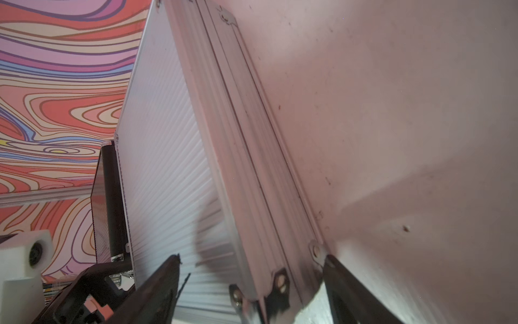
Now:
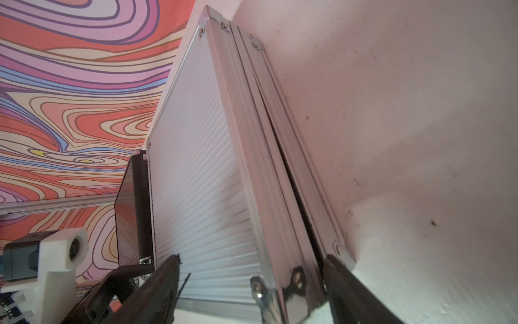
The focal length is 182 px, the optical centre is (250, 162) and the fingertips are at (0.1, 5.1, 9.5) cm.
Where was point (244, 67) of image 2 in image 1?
[211, 44]
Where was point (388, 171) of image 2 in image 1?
[361, 170]
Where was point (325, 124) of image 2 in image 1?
[297, 114]
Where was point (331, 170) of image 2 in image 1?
[303, 166]
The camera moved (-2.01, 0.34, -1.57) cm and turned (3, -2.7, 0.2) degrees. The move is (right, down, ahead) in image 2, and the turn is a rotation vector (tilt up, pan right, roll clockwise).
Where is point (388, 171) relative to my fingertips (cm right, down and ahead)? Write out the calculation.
In image 1: (361, 170)
Lens distortion: small
Corrected for the turn = (361, 170) rotated by (-3, 2.7, -0.2) degrees = (374, 180)
Shift in x = 374 - 388 = -14 px
Pixels from centre = 374 - 250 = 124 px
Depth = (focal length * move right - pixels from centre * move ahead) / shift = (182 * (-2.01) - 124 * (-1.57)) / (-14) = (-365.82 - (-194.68)) / (-14) = -171.14 / (-14) = 12.2 cm
Right of the camera = (x - centre x) * depth / focal length = (388 - 250) * 12.2 / 182 = 9.3 cm
Down from the camera = (y - centre y) * depth / focal length = (171 - 162) * 12.2 / 182 = 0.6 cm
From the fingertips = (right, down, depth) - fingertips = (9.3, 0.6, 12.2) - (0.1, 5.1, 9.5) = (9.2, -4.5, 2.7) cm
Would closing now pinch that exact spot? no
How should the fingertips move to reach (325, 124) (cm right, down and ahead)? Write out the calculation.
In image 1: (297, 114)
Lens distortion: small
Corrected for the turn = (297, 114) rotated by (-3, 2.7, -0.2) degrees = (305, 123)
Shift in x = 305 - 325 = -20 px
Pixels from centre = 305 - 250 = 55 px
Depth = (focal length * move right - pixels from centre * move ahead) / shift = (182 * (-2.01) - 55 * (-1.57)) / (-20) = (-365.82 - (-86.35)) / (-20) = -279.47 / (-20) = 14.0 cm
Right of the camera ≈ 5.8 cm
Down from the camera ≈ -2.7 cm
From the fingertips = (right, down, depth) - fingertips = (5.8, -2.7, 14.0) - (0.1, 5.1, 9.5) = (5.7, -7.8, 4.5) cm
Would closing now pinch that exact spot? no
